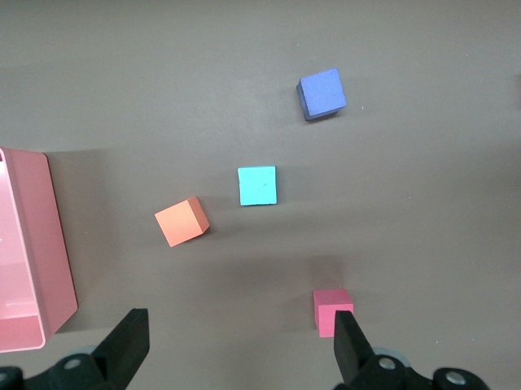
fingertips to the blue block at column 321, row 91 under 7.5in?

no

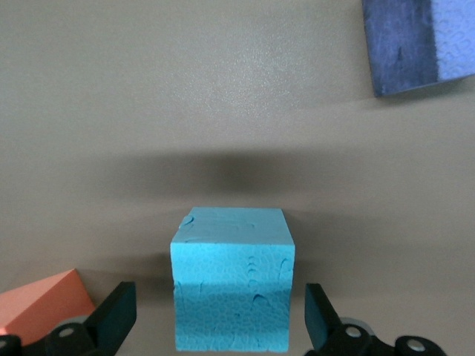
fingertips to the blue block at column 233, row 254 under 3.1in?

yes

